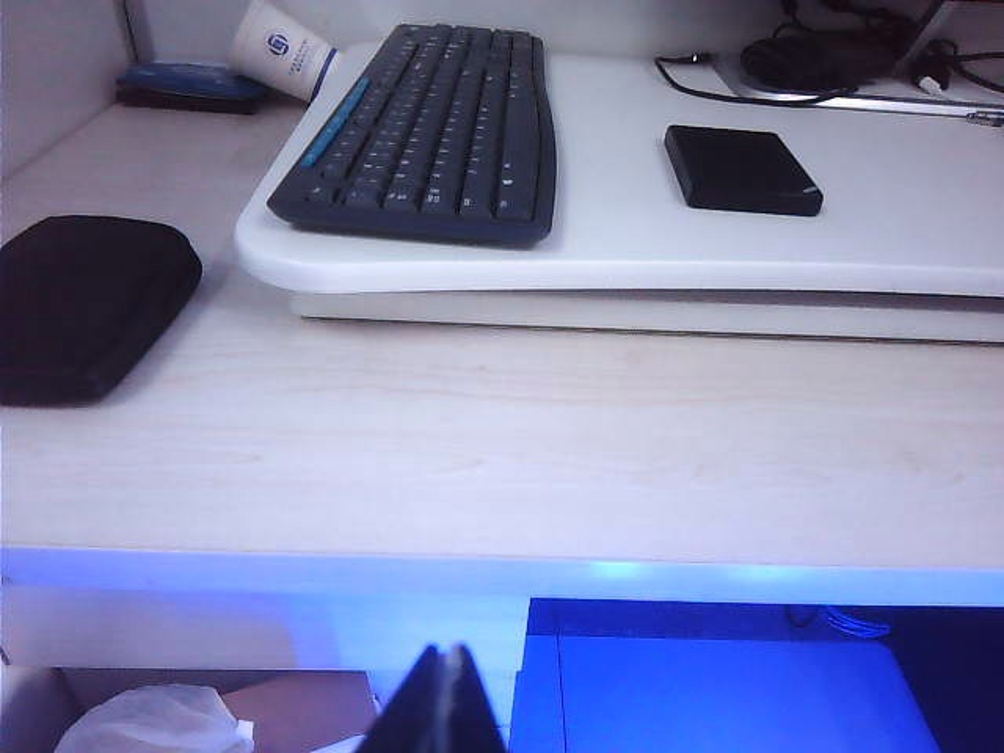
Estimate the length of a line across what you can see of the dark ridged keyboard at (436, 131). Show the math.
Real span ≈ 14.2 cm
Endpoints: (327, 122), (552, 142)
Span in the image = √((552 − 327)² + (142 − 122)²) = 226 px
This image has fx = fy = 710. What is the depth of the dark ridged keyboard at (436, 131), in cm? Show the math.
Distance = focal length × real span / span in the image = 710 × 14.2 / 226 = 44.6 cm
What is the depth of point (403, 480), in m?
0.314
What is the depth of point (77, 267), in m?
0.379
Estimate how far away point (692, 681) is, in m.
1.053
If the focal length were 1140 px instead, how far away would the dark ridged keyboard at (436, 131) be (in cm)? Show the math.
Distance = focal length × real span / span in the image = 1140 × 14.2 / 226 = 71.6 cm
